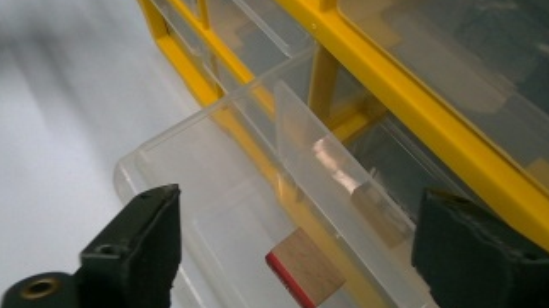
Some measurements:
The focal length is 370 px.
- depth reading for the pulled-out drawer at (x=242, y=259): 32.4 cm
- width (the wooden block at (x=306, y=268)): 2.4 cm
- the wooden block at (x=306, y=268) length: 3.4 cm
